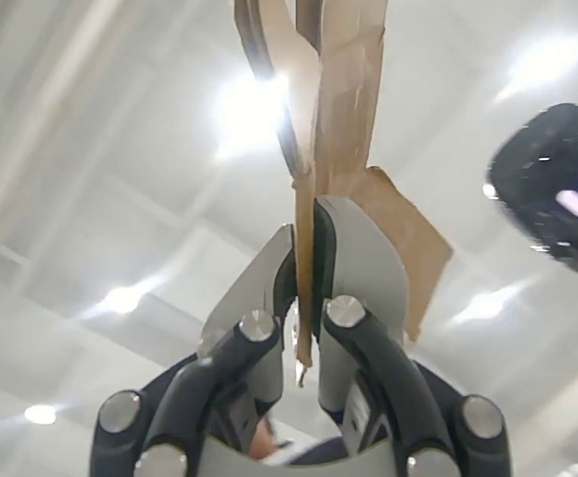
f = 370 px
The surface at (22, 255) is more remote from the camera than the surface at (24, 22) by 1.06m.
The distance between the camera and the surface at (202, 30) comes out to 4.30m.
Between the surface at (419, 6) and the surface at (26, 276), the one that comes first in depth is the surface at (419, 6).
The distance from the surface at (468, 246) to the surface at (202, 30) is 4.53m.
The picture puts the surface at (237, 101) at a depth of 4.70m.
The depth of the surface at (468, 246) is 5.23m.
